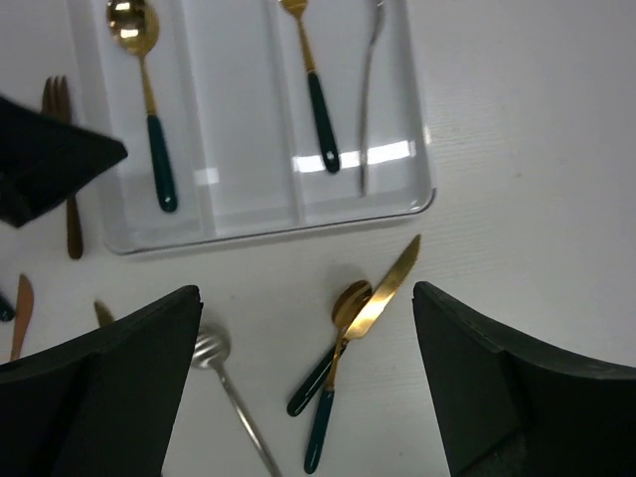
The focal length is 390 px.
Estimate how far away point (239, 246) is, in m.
0.35
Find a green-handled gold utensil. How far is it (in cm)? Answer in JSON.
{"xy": [133, 24], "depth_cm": 32.0}
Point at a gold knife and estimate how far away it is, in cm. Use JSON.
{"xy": [385, 292], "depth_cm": 34.0}
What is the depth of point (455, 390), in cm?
10.3
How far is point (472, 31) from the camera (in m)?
0.32
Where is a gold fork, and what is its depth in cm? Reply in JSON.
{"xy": [56, 99], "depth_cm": 34.1}
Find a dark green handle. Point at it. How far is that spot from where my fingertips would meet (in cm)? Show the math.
Where the fingertips would meet: pixel (306, 292), depth ~ 14.9 cm
Dark green handle: pixel (164, 181), depth ~ 32.9 cm
Ahead = object depth - fingertip depth = 32.9 - 14.9 = 18.0 cm
Right of the fingertips ~ -12.5 cm
Down from the fingertips ~ -7.0 cm
Straight-line distance = sqrt(ahead**2 + right**2 + down**2) = sqrt(18.0**2 + (-12.5)**2 + (-7.0)**2) = 23.0 cm
